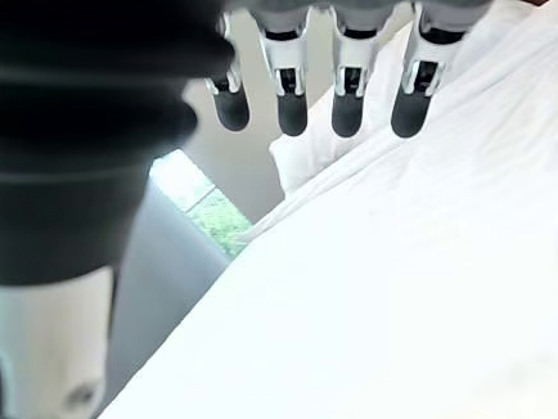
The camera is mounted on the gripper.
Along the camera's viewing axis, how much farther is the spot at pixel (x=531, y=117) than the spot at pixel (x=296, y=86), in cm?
36
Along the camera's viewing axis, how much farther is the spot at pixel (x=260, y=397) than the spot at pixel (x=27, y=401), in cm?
43
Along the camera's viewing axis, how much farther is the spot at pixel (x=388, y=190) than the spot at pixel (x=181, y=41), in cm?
66
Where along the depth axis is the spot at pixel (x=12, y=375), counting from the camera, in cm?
7
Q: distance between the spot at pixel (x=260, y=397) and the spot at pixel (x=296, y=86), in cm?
43
